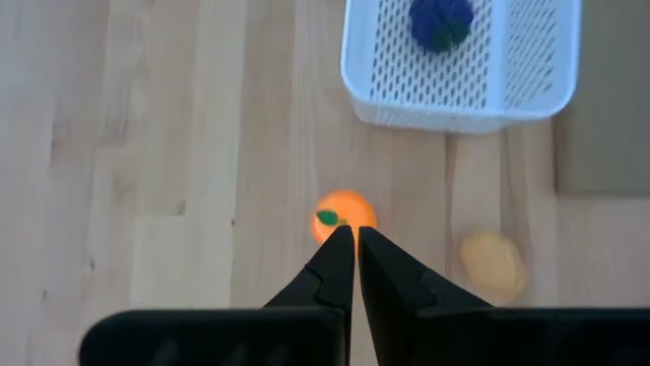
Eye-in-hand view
Q1. If this image were projected onto a thin screen and watched from behind the screen, would the orange located at 343,208 appear to the right or left of the tan-brown oval produce?
A1. Right.

Q2. Suppose the tan-brown oval produce and a cup placed at the exact middle of the image trade positions. Which way does the cup travel, right or left?
A2. Right.

